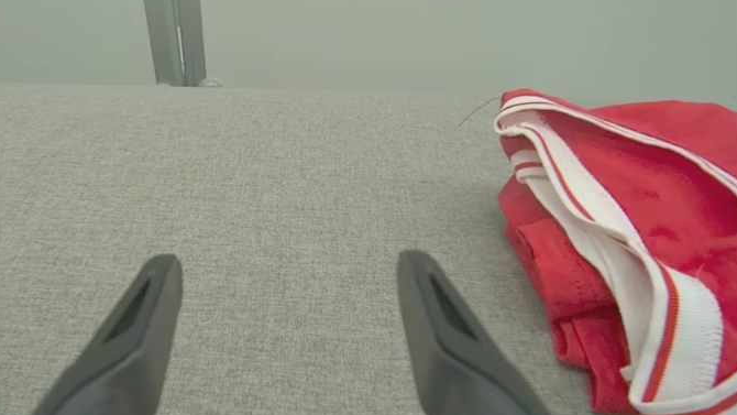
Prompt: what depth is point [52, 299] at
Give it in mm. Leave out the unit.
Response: 215

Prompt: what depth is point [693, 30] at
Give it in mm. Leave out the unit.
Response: 777

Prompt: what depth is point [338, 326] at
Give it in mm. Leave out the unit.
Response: 226

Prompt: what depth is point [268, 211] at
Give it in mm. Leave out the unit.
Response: 281

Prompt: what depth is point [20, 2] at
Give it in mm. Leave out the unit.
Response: 655

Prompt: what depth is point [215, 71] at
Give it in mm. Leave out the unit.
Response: 752

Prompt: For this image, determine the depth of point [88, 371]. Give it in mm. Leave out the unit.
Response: 71

